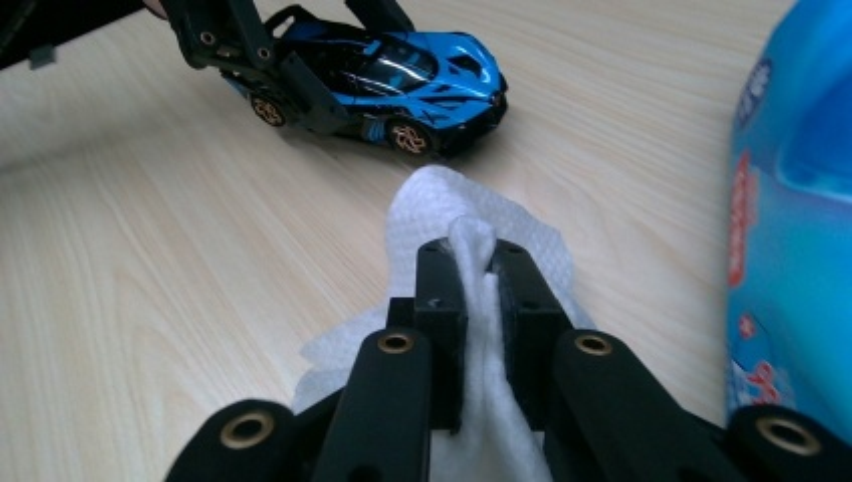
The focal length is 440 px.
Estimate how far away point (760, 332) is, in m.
0.120
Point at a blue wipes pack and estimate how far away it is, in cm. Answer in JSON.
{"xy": [790, 139], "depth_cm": 13.7}
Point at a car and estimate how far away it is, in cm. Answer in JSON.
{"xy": [408, 87], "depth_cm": 20.4}
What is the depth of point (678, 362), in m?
0.148
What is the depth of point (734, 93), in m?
0.227
